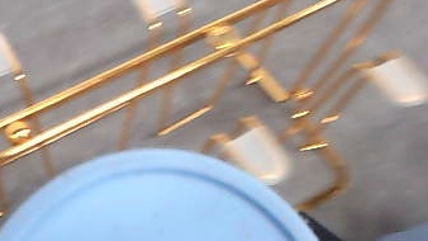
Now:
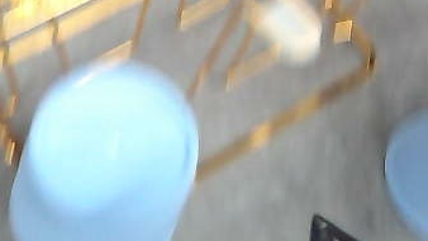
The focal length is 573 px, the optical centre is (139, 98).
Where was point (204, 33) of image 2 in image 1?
[184, 147]
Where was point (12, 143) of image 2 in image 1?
out of view
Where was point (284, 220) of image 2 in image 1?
out of view
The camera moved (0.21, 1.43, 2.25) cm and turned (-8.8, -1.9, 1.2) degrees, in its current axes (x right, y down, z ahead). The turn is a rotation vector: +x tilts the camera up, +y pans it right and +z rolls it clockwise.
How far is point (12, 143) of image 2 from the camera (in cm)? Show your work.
Match in image 1: out of view, so can't triangulate
Estimated depth ≈ 34.4 cm
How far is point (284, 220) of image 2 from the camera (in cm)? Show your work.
Match in image 1: out of view, so can't triangulate
Estimated depth ≈ 34.0 cm
